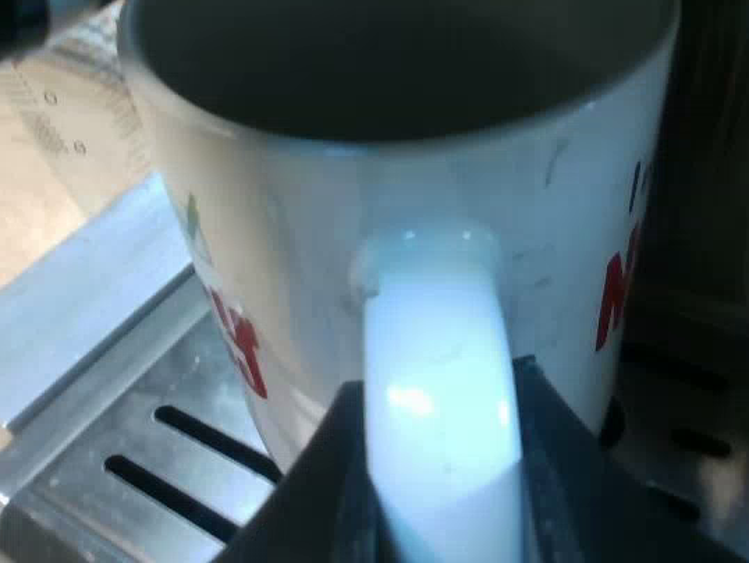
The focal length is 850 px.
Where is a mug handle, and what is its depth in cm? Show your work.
Location: (443, 445)
Endpoints: (364, 403), (514, 390)
Apparent size = sqrt((514 - 364)**2 + (403 - 390)**2) = 151 px
Physical size ~ 1.6 cm
Depth = focal length * physical size / apparent size = 850 * 1.6 / 151 = 9.0 cm
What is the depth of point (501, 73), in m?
0.174
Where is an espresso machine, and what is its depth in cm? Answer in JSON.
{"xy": [727, 454], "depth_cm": 16.6}
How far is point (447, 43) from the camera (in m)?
0.173
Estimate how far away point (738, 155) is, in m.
0.171
